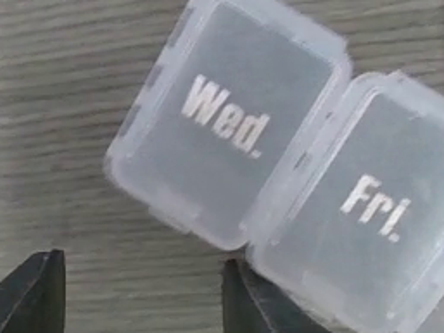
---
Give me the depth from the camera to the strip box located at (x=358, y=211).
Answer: 13.0 cm.
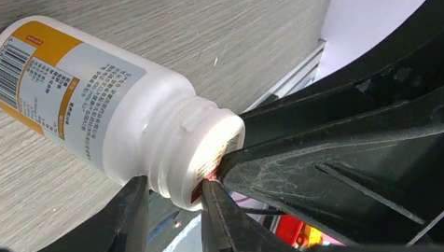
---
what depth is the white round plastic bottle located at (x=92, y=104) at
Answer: 14.1 cm.
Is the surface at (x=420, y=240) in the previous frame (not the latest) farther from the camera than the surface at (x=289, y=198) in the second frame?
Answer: Nope.
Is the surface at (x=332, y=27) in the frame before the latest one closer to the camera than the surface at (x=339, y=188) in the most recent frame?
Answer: Yep.
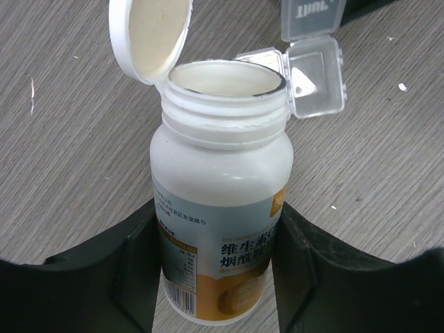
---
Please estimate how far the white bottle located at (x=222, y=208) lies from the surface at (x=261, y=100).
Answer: 3.3 cm.
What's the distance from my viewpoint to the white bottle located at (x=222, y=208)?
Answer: 8.9 cm.
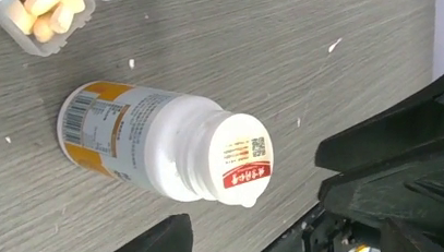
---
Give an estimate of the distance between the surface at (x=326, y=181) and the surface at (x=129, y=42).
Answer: 14.9 cm.
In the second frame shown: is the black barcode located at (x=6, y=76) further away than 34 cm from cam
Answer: Nope.
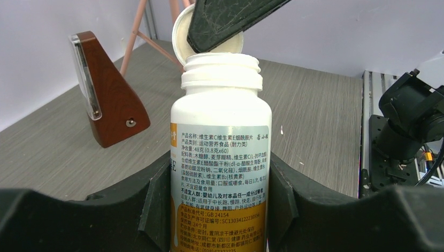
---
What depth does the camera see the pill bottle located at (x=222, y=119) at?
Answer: 9.2 cm.
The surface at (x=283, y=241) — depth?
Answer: 9.3 cm.
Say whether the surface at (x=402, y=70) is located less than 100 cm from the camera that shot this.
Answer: Yep.
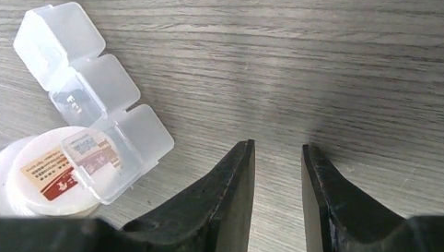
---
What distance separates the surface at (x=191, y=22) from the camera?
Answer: 15.5 cm.
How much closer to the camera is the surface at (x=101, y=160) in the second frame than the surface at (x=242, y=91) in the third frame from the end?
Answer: 22.3 cm.
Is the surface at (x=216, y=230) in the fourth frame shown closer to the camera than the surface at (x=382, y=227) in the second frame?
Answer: Nope.
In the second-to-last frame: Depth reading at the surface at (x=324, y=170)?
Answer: 40.7 cm.
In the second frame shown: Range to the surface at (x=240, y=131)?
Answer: 15.2 cm.
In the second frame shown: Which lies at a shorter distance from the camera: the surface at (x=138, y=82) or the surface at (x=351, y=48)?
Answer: The surface at (x=138, y=82).
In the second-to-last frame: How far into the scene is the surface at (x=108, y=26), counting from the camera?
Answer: 70.4 cm.
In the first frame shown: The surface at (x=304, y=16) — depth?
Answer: 13.2 cm.
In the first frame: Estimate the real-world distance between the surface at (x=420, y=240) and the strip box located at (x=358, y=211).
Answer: 1.2 cm.
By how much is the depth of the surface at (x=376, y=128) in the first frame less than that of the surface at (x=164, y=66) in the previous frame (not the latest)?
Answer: 56.1 cm.
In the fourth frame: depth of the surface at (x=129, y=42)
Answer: 28.6 cm.
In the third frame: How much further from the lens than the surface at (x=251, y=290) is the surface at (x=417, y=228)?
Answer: 5.7 cm.
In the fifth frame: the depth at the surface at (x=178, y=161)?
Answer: 10.0 cm.
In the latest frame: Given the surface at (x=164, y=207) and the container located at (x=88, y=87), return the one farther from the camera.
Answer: The container located at (x=88, y=87).
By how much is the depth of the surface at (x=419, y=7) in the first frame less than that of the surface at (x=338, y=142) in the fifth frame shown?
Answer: 31.5 cm.
